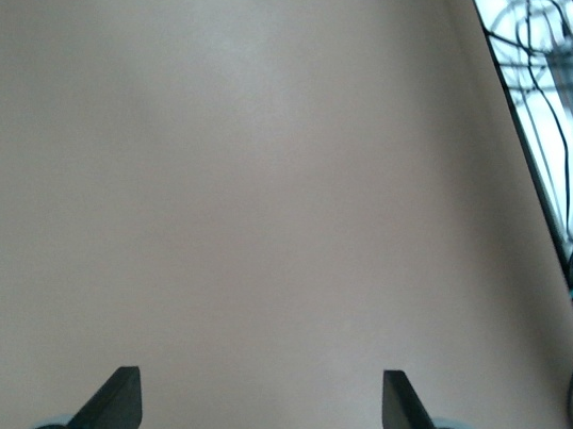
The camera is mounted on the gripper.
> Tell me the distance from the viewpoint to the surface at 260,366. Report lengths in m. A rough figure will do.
0.52 m, roughly.
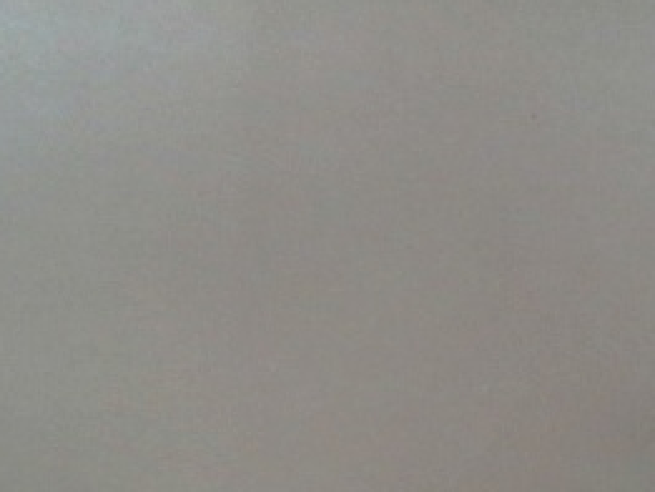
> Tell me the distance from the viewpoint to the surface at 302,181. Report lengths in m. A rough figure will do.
0.60 m, roughly.
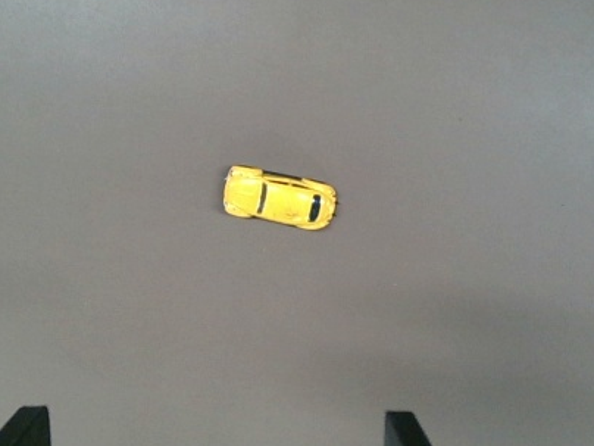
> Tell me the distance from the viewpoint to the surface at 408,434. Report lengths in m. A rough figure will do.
0.13 m, roughly.
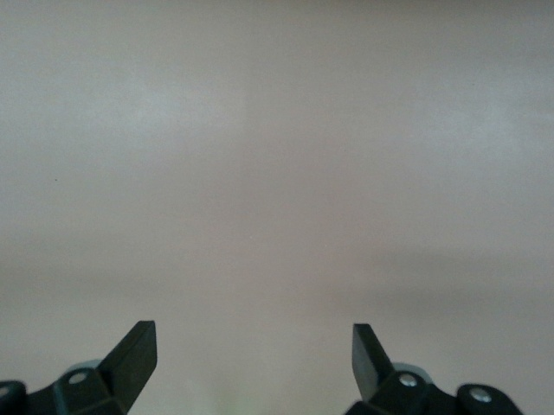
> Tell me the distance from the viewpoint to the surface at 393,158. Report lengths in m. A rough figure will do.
0.57 m, roughly.
